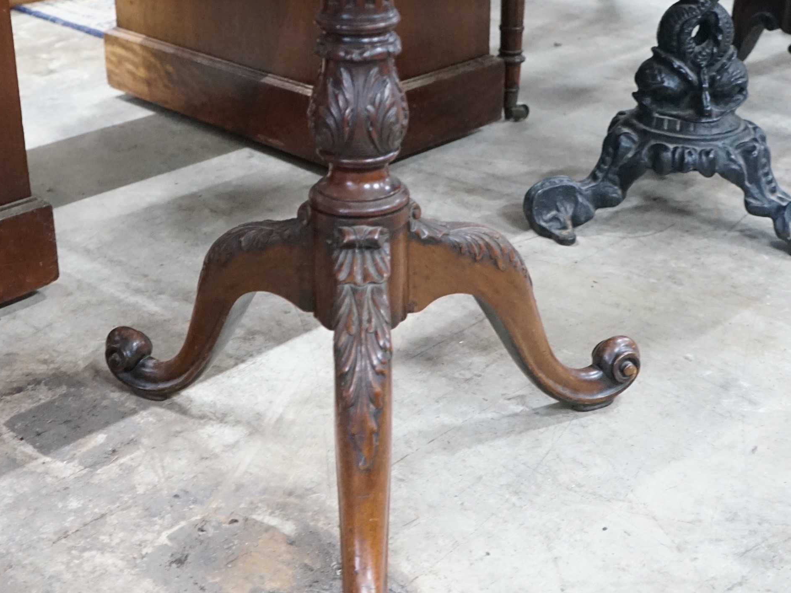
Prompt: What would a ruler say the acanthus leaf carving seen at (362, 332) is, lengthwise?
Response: about 0.21 m

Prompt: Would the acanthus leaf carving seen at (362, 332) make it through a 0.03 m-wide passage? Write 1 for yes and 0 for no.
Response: 0

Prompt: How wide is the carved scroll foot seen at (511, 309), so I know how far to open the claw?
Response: about 0.06 m

